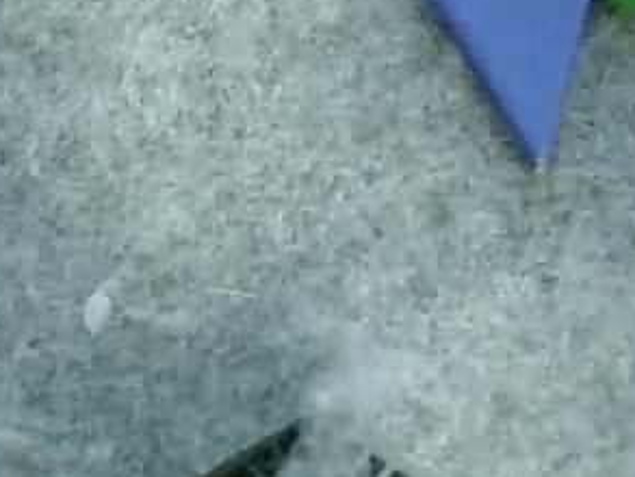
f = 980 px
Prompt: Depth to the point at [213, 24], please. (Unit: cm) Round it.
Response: Approximately 15 centimetres.

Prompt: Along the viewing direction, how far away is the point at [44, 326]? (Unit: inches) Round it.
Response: Somewhere near 6 inches.

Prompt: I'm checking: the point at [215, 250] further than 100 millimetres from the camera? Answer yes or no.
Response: yes

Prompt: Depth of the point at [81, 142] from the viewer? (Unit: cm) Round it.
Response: The point at [81, 142] sits about 15 centimetres away.

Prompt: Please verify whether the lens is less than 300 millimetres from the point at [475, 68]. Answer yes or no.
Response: yes

